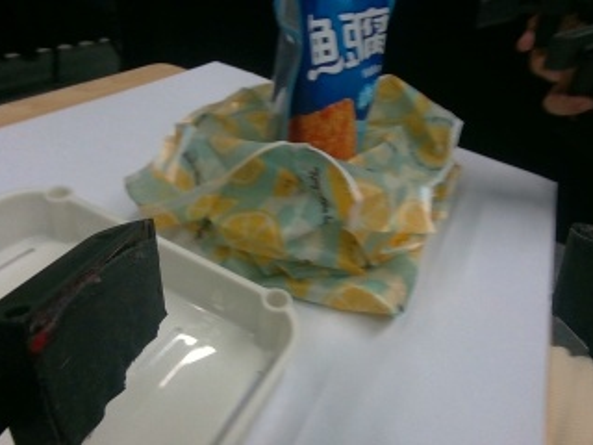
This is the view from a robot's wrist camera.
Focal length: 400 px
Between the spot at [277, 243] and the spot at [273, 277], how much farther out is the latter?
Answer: Depth difference is 42 mm.
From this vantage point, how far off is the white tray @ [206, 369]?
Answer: Roughly 225 mm from the viewpoint.
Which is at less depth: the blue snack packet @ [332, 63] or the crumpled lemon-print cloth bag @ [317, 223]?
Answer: The crumpled lemon-print cloth bag is closest.
